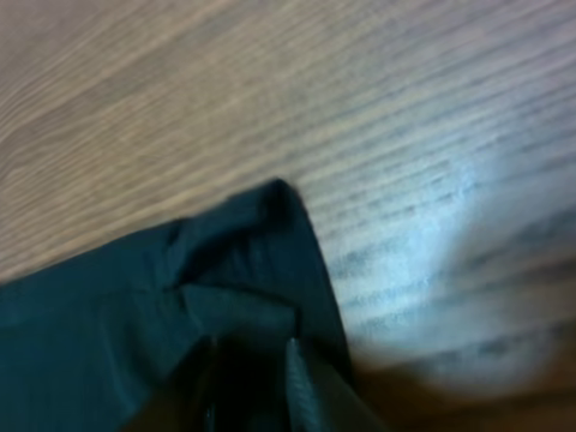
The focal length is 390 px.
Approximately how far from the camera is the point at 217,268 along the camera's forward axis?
4.51 inches

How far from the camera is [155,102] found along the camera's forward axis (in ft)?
0.454

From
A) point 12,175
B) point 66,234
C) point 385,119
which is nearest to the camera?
point 385,119

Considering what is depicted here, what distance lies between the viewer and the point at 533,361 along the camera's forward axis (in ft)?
0.268

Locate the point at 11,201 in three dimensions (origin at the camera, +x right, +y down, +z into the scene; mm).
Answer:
(-133, -7, 174)

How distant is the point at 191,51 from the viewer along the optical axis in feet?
0.438

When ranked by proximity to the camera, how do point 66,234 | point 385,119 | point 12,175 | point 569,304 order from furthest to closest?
point 12,175 > point 66,234 > point 385,119 > point 569,304

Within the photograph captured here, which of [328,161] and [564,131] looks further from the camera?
[328,161]

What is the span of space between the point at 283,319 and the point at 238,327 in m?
0.014

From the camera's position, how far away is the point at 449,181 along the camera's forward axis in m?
0.093

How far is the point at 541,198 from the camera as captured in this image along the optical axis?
0.278 ft

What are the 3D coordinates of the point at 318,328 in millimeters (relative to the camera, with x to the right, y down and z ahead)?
(7, 28, 100)

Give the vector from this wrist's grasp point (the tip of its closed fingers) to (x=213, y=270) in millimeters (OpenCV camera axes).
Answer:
(-14, -18, 21)

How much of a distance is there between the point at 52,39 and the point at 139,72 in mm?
71

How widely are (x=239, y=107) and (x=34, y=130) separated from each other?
116mm

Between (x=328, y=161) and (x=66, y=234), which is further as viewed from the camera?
(x=66, y=234)

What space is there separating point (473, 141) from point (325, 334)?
57 millimetres

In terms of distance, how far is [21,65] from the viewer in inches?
7.31

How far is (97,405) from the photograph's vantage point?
130mm

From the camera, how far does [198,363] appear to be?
86 millimetres

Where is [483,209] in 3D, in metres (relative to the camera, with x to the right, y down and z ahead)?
(0.042, -0.001, 0.089)

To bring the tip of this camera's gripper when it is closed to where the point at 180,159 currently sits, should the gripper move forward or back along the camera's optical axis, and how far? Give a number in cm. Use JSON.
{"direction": "forward", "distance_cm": 3.5}

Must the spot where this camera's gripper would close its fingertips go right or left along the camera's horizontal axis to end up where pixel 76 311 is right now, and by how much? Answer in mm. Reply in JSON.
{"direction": "left", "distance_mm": 71}

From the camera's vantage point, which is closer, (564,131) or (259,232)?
(564,131)

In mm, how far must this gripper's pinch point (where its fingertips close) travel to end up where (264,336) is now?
10

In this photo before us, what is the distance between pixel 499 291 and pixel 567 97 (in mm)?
42

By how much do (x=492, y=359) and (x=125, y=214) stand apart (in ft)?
0.390
